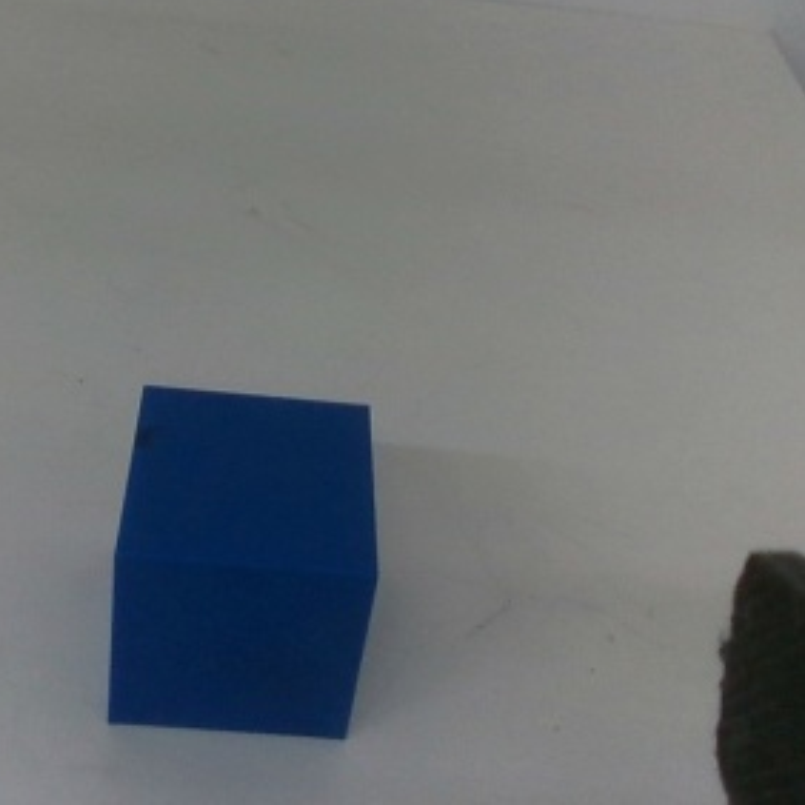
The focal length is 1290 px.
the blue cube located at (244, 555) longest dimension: 6.8 centimeters
